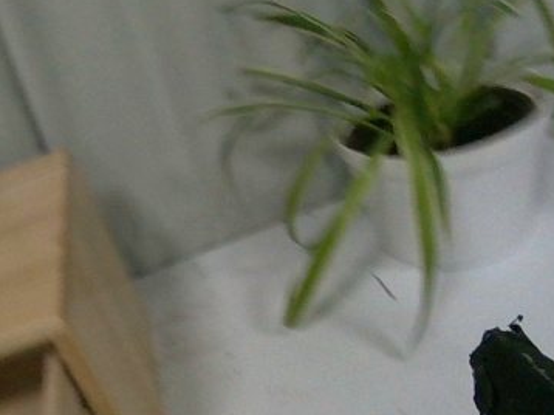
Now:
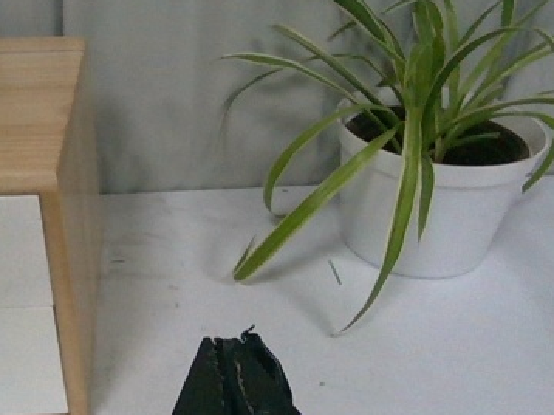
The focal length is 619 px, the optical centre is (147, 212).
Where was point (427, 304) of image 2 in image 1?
[489, 291]
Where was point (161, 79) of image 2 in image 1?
[153, 155]
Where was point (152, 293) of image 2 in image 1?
[211, 367]
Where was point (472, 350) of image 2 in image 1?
[551, 329]
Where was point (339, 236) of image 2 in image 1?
[377, 245]
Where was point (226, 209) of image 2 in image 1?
[260, 254]
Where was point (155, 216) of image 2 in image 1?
[193, 283]
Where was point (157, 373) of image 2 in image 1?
out of view
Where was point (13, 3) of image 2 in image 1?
out of view
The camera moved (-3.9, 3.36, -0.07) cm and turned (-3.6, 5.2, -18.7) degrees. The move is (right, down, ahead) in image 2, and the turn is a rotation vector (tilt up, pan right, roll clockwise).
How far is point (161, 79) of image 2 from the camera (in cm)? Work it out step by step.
Same point in image 1: (153, 155)
Lens distortion: small
Corrected for the turn = (153, 155) rotated by (3.6, -5.2, 18.7) degrees = (122, 112)
Disparity in x = 122 - 161 = -39 px
Pixels from centre = 122 - 147 = -25 px
Depth = (focal length × move right - pixels from centre × move ahead) / disparity = (619 × (-3.9) - (-25) × (-0.07)) / (-39) = (-2414.1 - 1.75) / (-39) = -2415.85 / (-39) = 61.9 cm
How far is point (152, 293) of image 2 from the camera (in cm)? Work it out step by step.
Same point in image 1: (211, 367)
Lens distortion: small
Corrected for the turn = (211, 367) rotated by (3.6, -5.2, 18.7) degrees = (109, 330)
Disparity in x = 109 - 152 = -43 px
Pixels from centre = 109 - 147 = -38 px
Depth = (focal length × move right - pixels from centre × move ahead) / disparity = (619 × (-3.9) - (-38) × (-0.07)) / (-43) = (-2414.1 - 2.66) / (-43) = -2416.76 / (-43) = 56.2 cm
